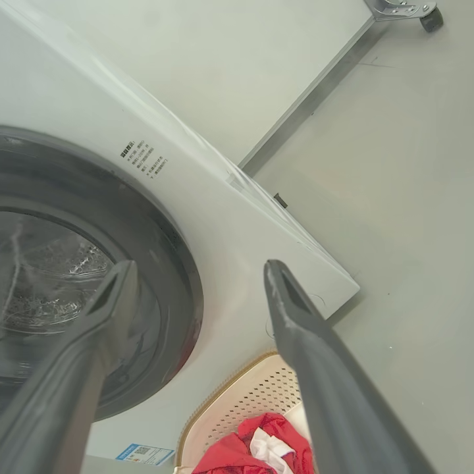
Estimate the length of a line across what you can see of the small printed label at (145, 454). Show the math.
Actual span ≈ 10.1 cm
Endpoints: (123, 451), (168, 458)
Apparent span = √((168 − 123)² + (458 − 451)²) = 46 px
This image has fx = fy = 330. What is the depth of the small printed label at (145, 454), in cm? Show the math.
Depth = focal length × actual span ÷ apparent span = 330 × 10.1 ÷ 46 = 72.5 cm
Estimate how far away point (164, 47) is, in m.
0.83
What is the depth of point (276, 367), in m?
0.48
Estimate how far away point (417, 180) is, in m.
0.60
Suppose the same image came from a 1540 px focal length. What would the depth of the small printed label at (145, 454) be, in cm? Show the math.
Depth = focal length × actual span ÷ apparent span = 1540 × 10.1 ÷ 46 = 338.1 cm
